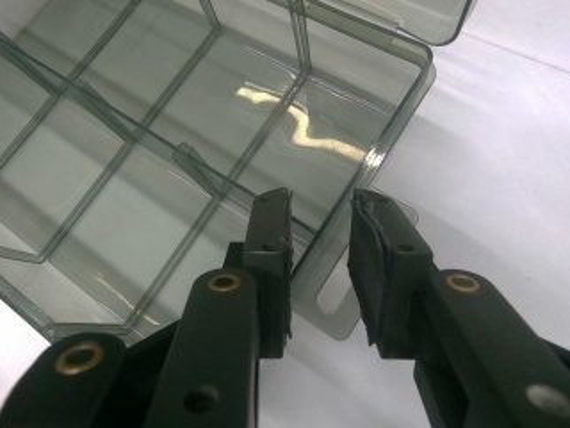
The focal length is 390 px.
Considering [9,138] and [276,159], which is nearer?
[276,159]

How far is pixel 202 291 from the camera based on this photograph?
6.8cm

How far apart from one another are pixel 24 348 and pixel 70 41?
14.1 cm

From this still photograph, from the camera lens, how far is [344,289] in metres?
0.138

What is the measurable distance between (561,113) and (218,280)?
0.146 m

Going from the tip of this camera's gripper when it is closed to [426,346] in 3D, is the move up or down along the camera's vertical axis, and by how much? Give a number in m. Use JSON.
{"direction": "down", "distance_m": 0.018}

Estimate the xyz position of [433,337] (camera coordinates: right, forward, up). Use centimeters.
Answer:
(2.6, 6.7, -2.2)

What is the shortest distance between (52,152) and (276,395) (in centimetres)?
14.0

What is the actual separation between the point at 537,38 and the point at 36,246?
22.1 cm

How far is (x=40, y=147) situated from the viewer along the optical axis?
0.173m

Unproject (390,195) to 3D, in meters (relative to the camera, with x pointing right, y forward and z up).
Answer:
(0.040, 0.145, 0.007)

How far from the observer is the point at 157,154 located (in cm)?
16.1

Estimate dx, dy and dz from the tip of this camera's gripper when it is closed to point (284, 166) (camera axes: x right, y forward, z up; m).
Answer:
(-0.011, 0.040, 0.025)

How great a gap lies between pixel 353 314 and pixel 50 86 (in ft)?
0.558

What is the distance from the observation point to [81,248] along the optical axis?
157mm

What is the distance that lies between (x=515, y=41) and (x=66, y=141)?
194 mm

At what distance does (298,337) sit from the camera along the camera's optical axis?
0.136 meters

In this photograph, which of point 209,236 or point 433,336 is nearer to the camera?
point 433,336

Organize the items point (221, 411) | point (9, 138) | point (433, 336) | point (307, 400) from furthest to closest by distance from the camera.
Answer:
point (9, 138), point (307, 400), point (433, 336), point (221, 411)

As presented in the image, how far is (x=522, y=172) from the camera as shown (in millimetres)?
140

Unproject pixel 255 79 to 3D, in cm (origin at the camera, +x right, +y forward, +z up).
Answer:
(-1.3, 16.6, 5.8)

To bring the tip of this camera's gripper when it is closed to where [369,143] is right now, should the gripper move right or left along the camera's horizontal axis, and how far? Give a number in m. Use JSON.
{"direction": "right", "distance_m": 0.023}

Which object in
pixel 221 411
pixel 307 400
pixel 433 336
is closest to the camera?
pixel 221 411

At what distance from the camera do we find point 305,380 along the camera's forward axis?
13.2 cm

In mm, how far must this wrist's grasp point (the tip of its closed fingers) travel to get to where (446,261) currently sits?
53

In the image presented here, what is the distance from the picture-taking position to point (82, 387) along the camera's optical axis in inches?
1.99

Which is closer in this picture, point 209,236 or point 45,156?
point 209,236
